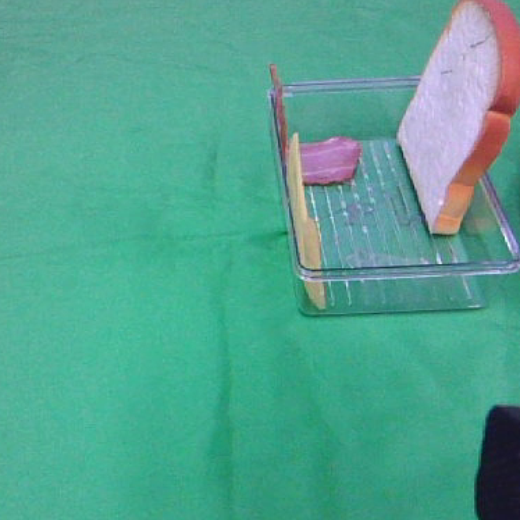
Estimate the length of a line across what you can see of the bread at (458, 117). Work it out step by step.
Real span ≈ 13.6 cm
Endpoints: (421, 204), (508, 6)
Apparent span = √((508 − 421)² + (204 − 6)²) = 216 px
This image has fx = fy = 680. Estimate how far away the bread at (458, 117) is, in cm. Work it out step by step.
Depth = focal length × real span ÷ apparent span = 680 × 13.6 ÷ 216 = 42.8 cm
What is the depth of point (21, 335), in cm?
43.5
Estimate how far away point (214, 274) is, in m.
0.464
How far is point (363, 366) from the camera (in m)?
0.414
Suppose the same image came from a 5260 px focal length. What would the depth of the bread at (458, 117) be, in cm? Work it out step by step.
Depth = focal length × real span ÷ apparent span = 5260 × 13.6 ÷ 216 = 331.2 cm
